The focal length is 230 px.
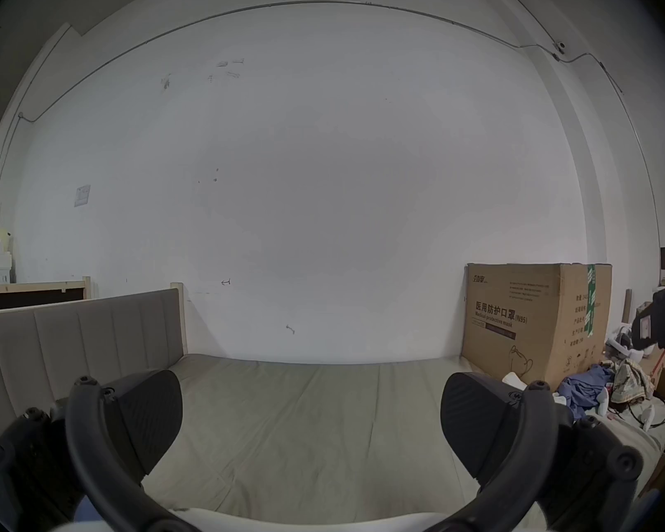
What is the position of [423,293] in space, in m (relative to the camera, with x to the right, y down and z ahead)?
(0.460, 0.140, 1.135)

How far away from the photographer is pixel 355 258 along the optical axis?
3.673ft

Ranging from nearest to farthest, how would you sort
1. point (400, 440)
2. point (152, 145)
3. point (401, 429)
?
1. point (400, 440)
2. point (401, 429)
3. point (152, 145)

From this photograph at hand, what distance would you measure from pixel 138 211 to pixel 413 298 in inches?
64.98

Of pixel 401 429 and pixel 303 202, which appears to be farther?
pixel 303 202

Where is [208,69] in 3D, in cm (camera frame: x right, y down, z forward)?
(-83.3, -136.9, 108.7)

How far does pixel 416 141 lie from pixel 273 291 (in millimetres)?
1104

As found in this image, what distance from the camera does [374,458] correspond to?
0.45 metres

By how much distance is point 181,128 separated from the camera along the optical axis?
1.08m

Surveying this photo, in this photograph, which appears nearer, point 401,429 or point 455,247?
point 401,429

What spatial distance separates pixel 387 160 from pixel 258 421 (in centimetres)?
125.9

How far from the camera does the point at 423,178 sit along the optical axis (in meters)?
1.13

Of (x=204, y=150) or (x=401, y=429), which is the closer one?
(x=401, y=429)

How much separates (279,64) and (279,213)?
1034 mm

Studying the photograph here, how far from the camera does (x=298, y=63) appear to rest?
43.68 inches

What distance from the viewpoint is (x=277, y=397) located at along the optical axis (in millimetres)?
743

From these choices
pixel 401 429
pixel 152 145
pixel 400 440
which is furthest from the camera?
pixel 152 145

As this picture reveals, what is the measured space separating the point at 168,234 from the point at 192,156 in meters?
0.47

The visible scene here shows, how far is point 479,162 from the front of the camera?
1.14m

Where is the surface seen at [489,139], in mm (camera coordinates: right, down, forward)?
(1015, -788, 1144)

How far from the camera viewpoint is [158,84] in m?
1.06

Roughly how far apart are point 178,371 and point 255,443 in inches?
23.08

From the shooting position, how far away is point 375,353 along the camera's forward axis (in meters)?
1.12
